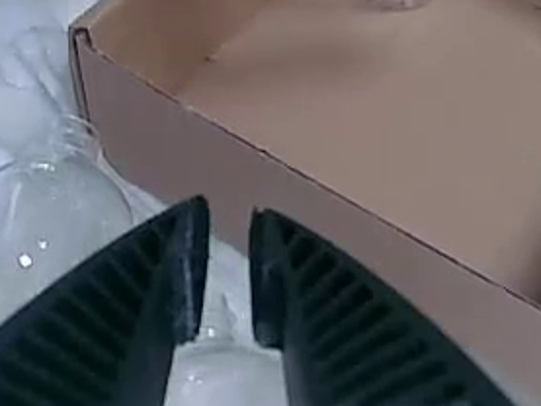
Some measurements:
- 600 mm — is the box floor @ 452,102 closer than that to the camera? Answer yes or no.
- Yes
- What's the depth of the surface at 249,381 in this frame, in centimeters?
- 22.5 cm
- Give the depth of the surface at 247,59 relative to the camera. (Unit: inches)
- 12.0 in
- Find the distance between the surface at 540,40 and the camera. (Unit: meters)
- 0.314 m
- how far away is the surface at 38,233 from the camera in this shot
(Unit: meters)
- 0.254 m
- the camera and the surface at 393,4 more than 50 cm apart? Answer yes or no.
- No
